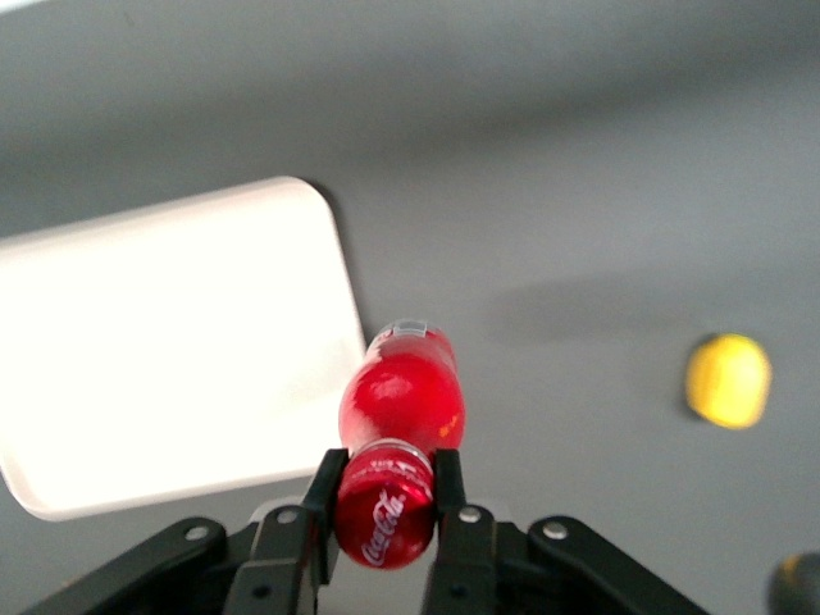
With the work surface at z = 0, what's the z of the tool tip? The drop is 284 millimetres.
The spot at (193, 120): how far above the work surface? It's 0 millimetres up.
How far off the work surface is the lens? The camera is at 424 millimetres.
